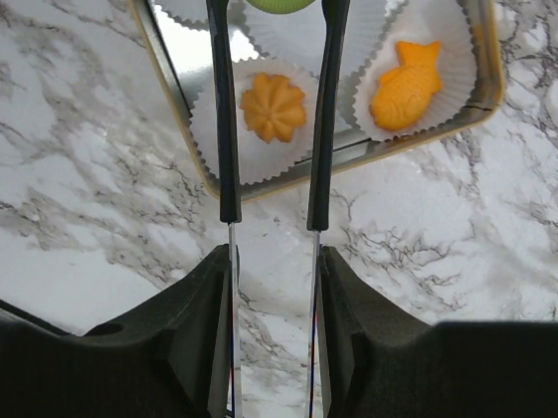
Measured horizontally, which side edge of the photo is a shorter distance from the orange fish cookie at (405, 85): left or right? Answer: right
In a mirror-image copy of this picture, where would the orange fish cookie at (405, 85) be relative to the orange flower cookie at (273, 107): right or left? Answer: left
